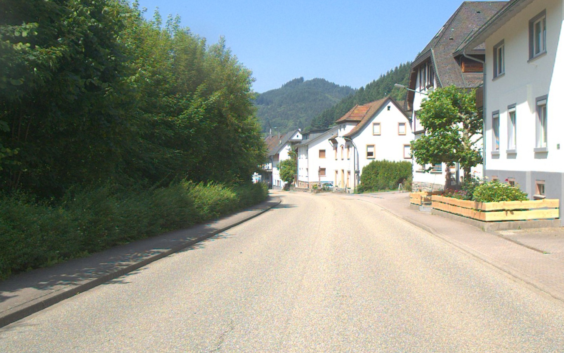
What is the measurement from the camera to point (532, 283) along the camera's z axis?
31.7 ft

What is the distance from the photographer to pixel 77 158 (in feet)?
63.7

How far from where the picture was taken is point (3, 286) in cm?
986

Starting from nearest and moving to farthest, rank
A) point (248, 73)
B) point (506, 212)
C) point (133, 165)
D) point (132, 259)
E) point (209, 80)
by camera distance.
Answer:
1. point (132, 259)
2. point (506, 212)
3. point (133, 165)
4. point (209, 80)
5. point (248, 73)

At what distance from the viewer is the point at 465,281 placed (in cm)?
981

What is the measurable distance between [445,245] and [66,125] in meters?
10.0

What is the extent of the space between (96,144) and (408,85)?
32.9 m

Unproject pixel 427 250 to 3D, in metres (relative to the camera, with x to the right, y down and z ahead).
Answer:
(3.40, 1.66, 14.19)

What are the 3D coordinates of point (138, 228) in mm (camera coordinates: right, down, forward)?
(-3896, 1332, 16696)

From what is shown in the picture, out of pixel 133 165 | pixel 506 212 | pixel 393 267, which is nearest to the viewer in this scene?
pixel 393 267

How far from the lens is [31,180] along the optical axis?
16.2m

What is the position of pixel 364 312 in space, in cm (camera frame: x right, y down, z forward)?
(102, 159, 750)

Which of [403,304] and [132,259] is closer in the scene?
[403,304]

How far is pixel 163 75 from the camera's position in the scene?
30659 mm

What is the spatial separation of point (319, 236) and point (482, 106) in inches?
549

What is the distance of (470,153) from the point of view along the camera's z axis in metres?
31.1

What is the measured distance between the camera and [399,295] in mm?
8499

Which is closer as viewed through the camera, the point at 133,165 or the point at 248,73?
the point at 133,165

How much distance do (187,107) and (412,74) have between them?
20.4 metres

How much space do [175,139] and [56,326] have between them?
23671mm

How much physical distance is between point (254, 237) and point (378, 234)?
12.5ft

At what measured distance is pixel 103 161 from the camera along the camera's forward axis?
67.9 feet

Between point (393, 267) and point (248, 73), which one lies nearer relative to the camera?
point (393, 267)
